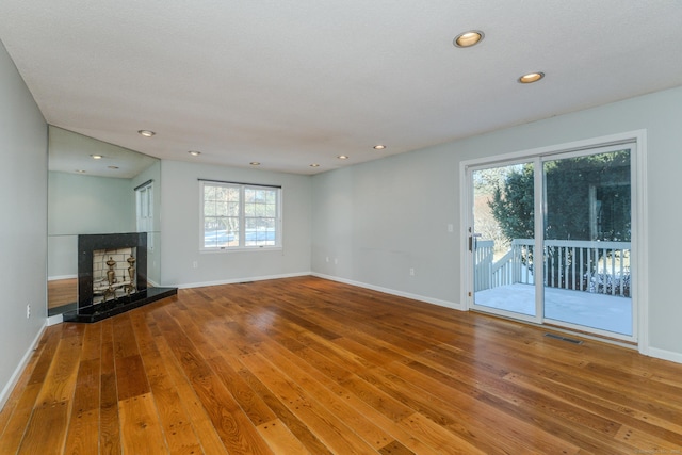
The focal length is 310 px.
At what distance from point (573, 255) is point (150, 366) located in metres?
4.41

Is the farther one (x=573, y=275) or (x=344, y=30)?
(x=573, y=275)

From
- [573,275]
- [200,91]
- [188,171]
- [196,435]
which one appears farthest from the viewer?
[188,171]

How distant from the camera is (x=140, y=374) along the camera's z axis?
2.47 m

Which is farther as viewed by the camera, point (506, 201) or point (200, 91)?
point (506, 201)

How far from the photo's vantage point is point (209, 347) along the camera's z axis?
118 inches

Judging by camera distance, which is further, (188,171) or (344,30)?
(188,171)

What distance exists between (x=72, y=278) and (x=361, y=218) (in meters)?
4.44

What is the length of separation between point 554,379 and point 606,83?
2520 mm

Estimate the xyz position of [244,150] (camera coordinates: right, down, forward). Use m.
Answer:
(-1.57, -1.25, 4.97)

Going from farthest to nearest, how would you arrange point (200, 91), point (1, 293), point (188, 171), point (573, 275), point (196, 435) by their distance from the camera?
point (188, 171), point (573, 275), point (200, 91), point (1, 293), point (196, 435)

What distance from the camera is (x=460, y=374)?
2.47 metres

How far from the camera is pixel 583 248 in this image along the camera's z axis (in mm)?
3367

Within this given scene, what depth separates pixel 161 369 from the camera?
2561 millimetres

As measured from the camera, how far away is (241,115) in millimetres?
3389

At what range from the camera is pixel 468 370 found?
8.33ft

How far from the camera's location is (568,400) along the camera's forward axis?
211 cm

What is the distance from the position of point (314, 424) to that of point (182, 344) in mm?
1895

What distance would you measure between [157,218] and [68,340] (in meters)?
2.75

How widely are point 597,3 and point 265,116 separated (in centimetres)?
284

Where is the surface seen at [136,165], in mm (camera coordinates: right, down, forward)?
(-3379, -1023, 5062)

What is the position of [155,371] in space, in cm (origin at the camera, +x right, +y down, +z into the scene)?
(-153, 119, 252)

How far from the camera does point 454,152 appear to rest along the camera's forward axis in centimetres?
443
